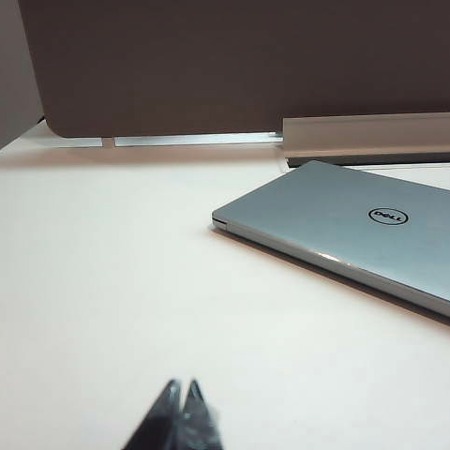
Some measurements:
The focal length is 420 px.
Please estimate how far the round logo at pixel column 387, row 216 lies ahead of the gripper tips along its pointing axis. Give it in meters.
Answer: 0.352
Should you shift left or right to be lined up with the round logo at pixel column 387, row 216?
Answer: right
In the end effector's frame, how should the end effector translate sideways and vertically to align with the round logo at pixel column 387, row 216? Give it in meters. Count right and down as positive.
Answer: 0.185, 0.138
